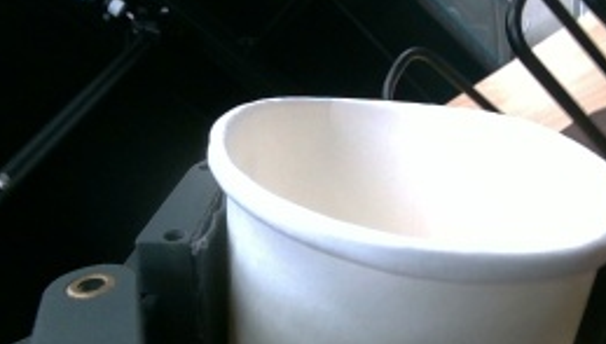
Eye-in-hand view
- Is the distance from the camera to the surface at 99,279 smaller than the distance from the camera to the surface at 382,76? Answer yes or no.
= Yes.
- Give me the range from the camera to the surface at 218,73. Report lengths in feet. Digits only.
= 5.0
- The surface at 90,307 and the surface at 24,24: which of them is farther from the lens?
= surface at 24,24
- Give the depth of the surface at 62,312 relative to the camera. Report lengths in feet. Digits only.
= 0.2
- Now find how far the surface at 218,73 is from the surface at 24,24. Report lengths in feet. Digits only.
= 1.7
